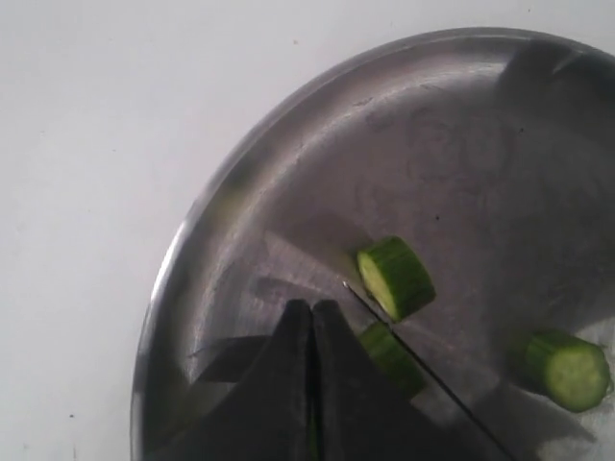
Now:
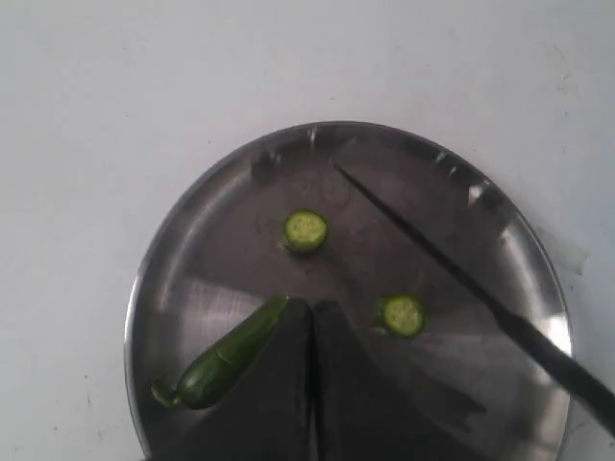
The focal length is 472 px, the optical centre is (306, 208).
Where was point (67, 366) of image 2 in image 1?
[44, 395]
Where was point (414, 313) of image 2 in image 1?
[594, 375]
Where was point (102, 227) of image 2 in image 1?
[113, 171]
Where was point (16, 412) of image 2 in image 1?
out of view
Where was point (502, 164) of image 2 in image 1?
out of view
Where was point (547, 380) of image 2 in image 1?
out of view
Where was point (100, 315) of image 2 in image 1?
[100, 318]
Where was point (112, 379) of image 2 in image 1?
[113, 424]
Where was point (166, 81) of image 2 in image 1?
out of view
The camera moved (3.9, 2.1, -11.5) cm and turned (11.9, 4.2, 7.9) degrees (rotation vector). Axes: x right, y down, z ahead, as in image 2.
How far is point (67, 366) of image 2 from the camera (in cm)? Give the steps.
Same point in image 1: (44, 395)
Lens distortion: small
Corrected for the turn = (44, 395) rotated by (-11.9, -4.2, -7.9) degrees = (0, 578)
Parallax in y = 578 − 366 = 212 px
Pixels from centre = 578 − 208 = 370 px
Depth = (focal length × move down − pixels from centre × move ahead) ÷ parallax = (472 × 2.1 − 370 × (-11.5)) ÷ 212 = (991.2 − (-4255)) ÷ 212 = 5246.2 ÷ 212 = 24.7 cm
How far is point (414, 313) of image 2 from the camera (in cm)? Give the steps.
Same point in image 1: (594, 375)
Lens distortion: small
Corrected for the turn = (594, 375) rotated by (-11.9, -4.2, -7.9) degrees = (599, 442)
Parallax in x = 599 − 414 = 185 px
Pixels from centre = 599 − 306 = 293 px
Depth = (focal length × move right − pixels from centre × move ahead) ÷ parallax = (472 × 3.9 − 293 × (-11.5)) ÷ 185 = (1840.8 − (-3369.5)) ÷ 185 = 5210.3 ÷ 185 = 28.2 cm
